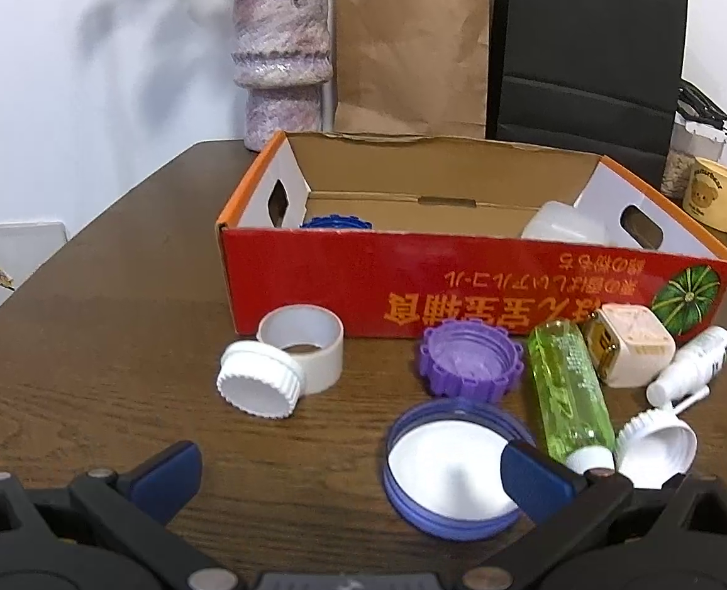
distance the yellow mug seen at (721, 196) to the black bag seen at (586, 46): 26.7 centimeters
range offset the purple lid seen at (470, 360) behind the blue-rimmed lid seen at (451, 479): 4.8 centimeters
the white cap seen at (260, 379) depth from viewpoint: 19.8 centimeters
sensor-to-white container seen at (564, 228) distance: 32.2 centimeters
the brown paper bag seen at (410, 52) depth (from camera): 57.1 centimeters
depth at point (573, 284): 25.4 centimeters
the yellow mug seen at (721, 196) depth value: 48.5 centimeters
